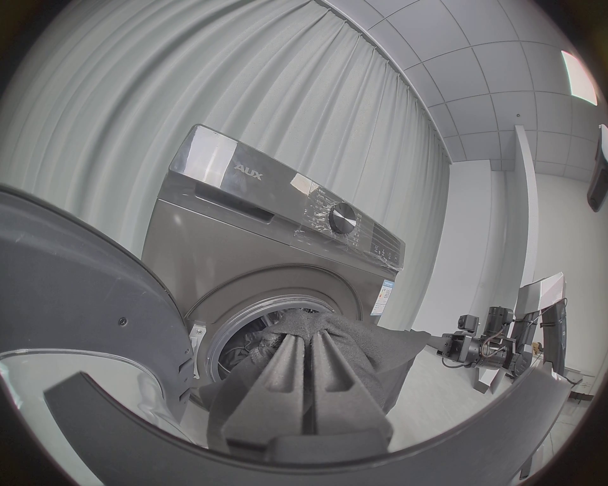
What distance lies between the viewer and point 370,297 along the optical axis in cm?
41.4

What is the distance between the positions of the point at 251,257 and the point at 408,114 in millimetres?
2211

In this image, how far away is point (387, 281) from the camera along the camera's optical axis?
0.440 metres

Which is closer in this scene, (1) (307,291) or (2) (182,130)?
(1) (307,291)

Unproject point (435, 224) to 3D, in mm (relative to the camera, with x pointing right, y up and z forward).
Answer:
(1804, 245, 1883)

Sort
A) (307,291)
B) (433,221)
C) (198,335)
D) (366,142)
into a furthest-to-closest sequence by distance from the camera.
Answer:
(433,221)
(366,142)
(307,291)
(198,335)

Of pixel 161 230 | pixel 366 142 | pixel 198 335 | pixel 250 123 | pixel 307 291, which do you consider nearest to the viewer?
pixel 161 230

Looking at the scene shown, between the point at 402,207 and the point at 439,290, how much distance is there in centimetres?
153.3

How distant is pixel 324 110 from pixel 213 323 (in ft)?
3.923

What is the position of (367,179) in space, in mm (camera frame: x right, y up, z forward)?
(454, 457, 1102)

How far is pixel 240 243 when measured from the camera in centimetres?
24.2

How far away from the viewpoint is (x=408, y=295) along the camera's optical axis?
1.745 meters

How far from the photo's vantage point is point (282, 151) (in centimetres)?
78.7

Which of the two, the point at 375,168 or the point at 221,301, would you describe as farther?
the point at 375,168

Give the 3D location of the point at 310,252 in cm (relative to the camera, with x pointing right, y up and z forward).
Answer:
(1.0, -1.9, 30.1)

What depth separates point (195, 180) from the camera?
188mm

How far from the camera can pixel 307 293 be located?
325 mm

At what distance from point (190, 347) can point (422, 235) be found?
216.8 centimetres

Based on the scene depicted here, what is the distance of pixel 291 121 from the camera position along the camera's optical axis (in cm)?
78.0

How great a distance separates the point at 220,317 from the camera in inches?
9.80

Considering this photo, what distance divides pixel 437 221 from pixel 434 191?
0.429 metres

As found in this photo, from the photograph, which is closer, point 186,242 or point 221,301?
point 186,242

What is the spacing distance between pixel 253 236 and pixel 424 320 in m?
2.726
